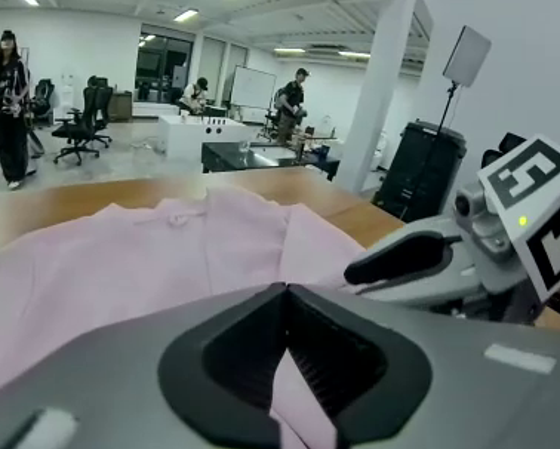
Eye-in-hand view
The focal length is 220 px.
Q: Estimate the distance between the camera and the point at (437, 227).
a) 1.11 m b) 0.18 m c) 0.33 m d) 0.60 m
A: b
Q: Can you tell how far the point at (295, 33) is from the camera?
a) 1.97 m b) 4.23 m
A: b
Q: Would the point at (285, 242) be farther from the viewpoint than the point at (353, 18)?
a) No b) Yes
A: a
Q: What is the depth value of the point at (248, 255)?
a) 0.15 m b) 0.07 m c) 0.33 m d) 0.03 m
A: c
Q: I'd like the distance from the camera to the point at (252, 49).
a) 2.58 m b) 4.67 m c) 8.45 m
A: b
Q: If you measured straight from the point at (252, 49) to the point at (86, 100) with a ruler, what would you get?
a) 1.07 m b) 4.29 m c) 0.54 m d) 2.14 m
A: b
